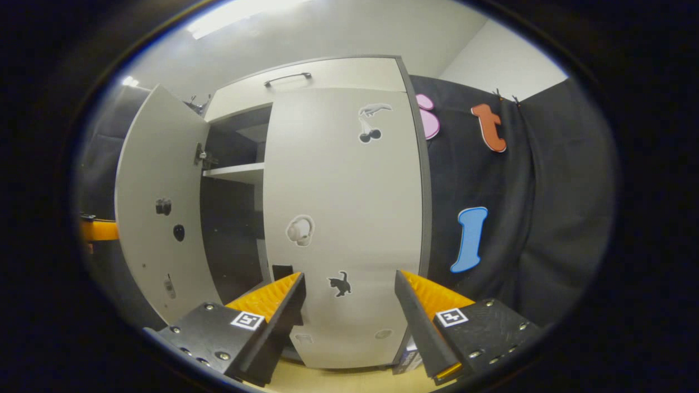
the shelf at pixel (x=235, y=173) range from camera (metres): 0.369
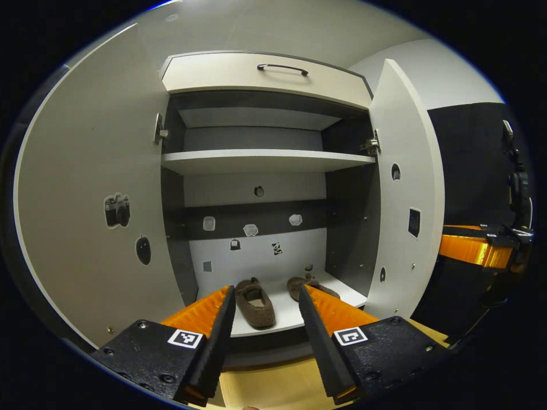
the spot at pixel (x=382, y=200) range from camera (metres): 0.366
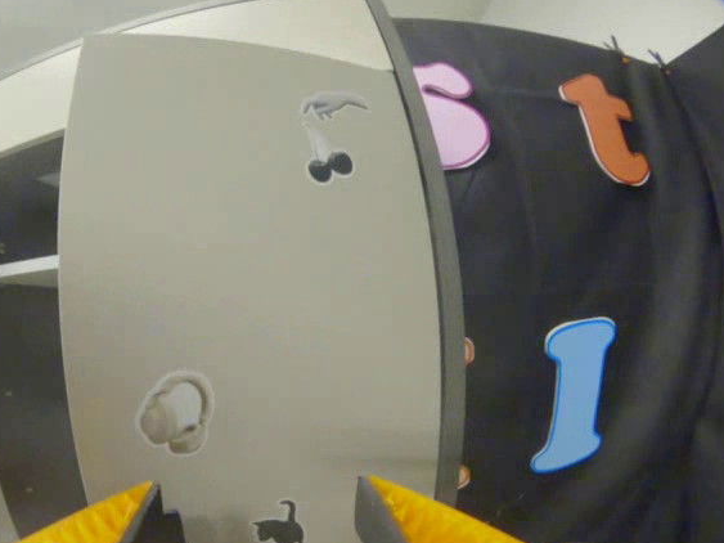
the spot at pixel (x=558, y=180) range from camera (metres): 0.646
